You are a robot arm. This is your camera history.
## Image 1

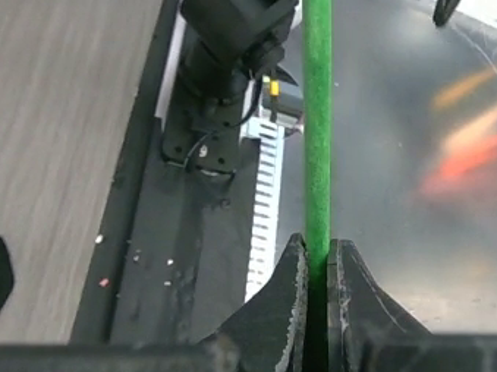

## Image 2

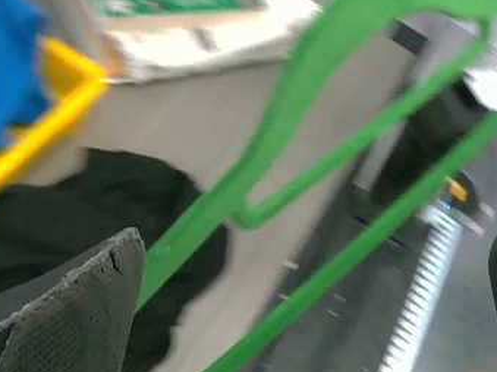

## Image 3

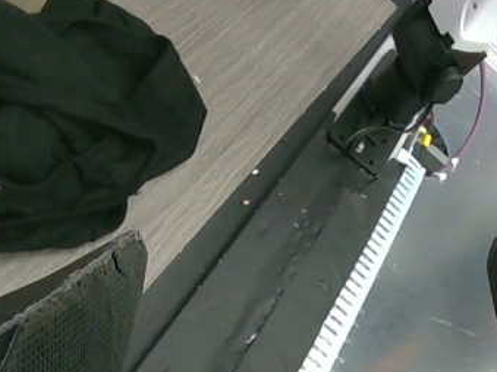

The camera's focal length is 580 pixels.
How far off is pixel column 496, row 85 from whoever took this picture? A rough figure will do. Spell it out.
eighty centimetres
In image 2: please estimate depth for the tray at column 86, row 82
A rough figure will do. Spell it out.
fifty-seven centimetres
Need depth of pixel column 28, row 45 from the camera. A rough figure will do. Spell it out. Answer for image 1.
fifty-three centimetres
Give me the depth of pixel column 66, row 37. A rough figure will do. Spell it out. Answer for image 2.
sixty-six centimetres
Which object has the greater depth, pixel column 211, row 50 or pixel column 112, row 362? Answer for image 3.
pixel column 211, row 50
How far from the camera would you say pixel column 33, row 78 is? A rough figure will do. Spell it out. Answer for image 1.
fifty-two centimetres
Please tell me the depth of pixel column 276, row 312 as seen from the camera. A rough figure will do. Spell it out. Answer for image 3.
forty-eight centimetres
